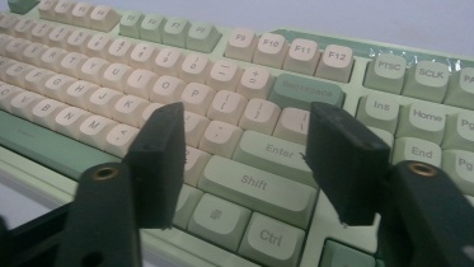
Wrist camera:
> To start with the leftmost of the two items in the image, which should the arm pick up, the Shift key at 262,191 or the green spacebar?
the green spacebar
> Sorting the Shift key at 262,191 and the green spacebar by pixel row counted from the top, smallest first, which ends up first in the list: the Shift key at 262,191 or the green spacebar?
the green spacebar
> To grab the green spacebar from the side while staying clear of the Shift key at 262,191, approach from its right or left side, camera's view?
left
